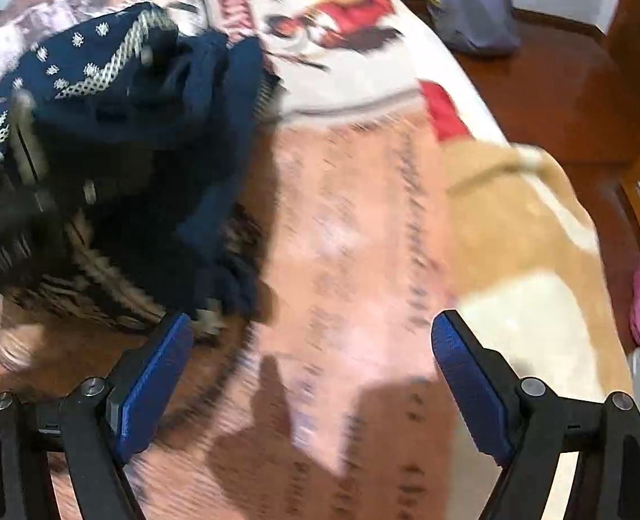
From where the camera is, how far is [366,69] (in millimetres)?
288

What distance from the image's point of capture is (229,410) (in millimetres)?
159

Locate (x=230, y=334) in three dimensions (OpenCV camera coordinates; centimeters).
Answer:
(-4.7, 4.1, 18.1)

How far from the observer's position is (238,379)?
16.8 cm

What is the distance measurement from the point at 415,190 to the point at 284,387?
0.436ft

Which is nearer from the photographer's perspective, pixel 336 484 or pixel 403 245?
pixel 336 484

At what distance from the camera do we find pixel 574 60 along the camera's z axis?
3.384 ft

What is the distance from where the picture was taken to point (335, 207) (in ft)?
0.67

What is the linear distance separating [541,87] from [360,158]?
3.927ft

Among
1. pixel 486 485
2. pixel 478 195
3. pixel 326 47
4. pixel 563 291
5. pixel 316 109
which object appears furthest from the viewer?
pixel 326 47

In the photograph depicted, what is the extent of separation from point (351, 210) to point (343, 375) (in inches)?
3.70

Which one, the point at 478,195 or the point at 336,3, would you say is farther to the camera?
the point at 336,3

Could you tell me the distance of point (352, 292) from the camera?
0.594 ft

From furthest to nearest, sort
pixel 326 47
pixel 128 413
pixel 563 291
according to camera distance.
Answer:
pixel 326 47 > pixel 563 291 > pixel 128 413

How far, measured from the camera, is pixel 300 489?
0.455ft

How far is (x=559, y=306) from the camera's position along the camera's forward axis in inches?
6.13

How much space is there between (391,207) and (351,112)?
0.10 meters

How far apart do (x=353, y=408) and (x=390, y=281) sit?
0.07 metres

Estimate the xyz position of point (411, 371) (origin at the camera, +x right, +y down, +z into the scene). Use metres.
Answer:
(0.043, 0.054, 0.157)

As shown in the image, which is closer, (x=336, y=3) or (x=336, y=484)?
(x=336, y=484)

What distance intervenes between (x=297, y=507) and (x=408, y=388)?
0.08 m

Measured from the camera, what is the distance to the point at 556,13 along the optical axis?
3.541ft

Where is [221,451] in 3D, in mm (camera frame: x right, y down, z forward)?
(-47, 96, 149)
